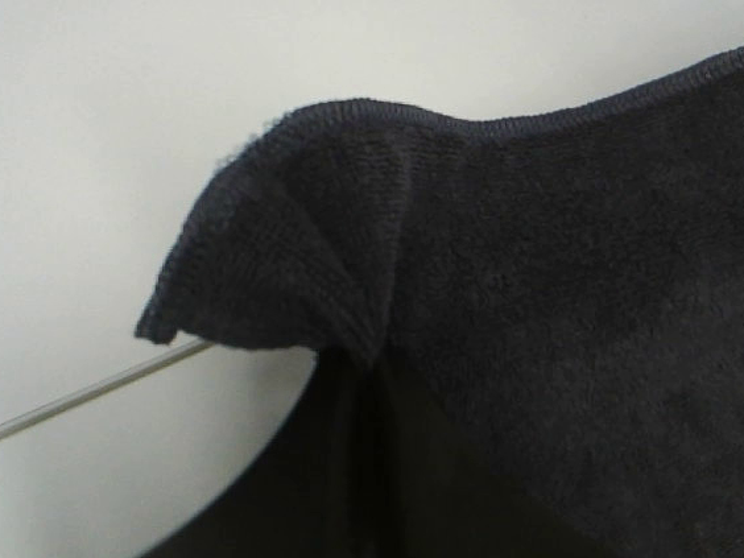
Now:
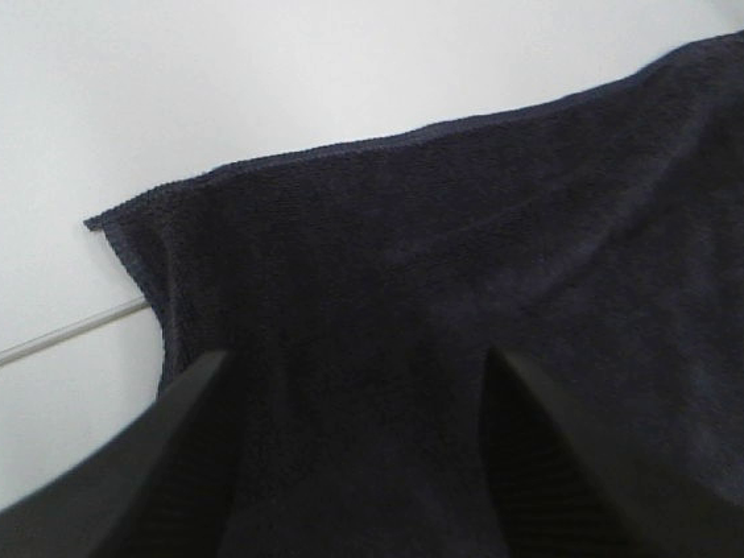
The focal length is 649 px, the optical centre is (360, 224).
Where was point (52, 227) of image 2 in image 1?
[65, 292]
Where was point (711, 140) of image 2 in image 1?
out of view
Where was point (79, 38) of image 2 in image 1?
[101, 96]
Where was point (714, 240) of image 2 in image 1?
out of view
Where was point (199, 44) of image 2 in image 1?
[223, 96]
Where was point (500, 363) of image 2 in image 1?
on the gripper
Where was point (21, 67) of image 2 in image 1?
[42, 127]
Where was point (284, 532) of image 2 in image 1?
out of view
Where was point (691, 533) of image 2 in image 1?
on the gripper
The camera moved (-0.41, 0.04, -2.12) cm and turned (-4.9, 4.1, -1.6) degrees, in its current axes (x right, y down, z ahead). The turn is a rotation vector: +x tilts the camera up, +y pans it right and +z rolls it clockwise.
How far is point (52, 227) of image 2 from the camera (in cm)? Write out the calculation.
Same point in image 1: (65, 292)
Lens distortion: small
Without the rotation = (65, 292) rotated by (4.9, -4.1, 1.6) degrees = (7, 229)
Disparity in x = 7 − 52 = -45 px
Pixels from centre = 7 − 360 = -353 px
Depth = (focal length × move right − pixels from centre × move ahead) / disparity = (649 × (-0.41) − (-353) × (-2.12)) / (-45) = (-266.09 − 748.36) / (-45) = -1014.45 / (-45) = 22.5 cm
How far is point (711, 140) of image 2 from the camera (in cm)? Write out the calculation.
Same point in image 1: out of view, so can't triangulate
Depth by eye ≈ 27.5 cm
